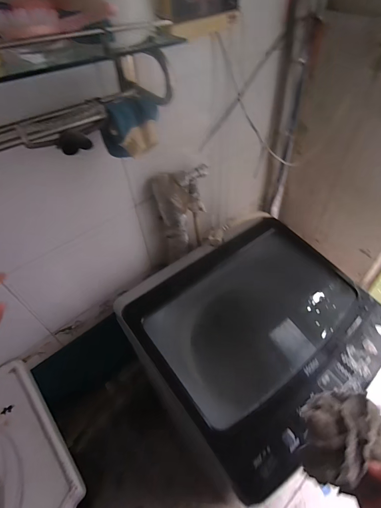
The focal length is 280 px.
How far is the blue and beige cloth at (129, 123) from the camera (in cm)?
47.9
